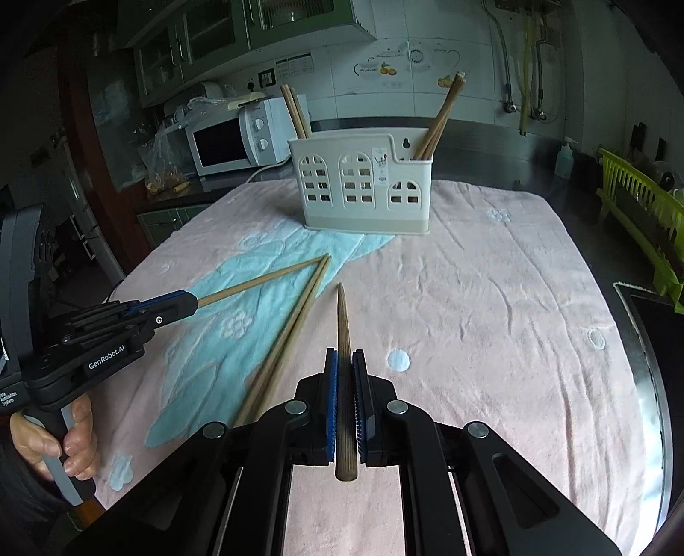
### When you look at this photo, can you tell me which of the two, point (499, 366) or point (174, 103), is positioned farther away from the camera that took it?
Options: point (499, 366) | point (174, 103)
point (174, 103)

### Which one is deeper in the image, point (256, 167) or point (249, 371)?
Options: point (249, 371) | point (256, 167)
point (256, 167)

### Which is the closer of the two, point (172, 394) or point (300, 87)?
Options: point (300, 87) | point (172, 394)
point (172, 394)

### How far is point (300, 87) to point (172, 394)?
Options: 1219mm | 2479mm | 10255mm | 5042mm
1219mm

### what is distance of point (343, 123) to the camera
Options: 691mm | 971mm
971mm

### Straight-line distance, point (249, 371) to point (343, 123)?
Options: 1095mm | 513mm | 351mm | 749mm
1095mm

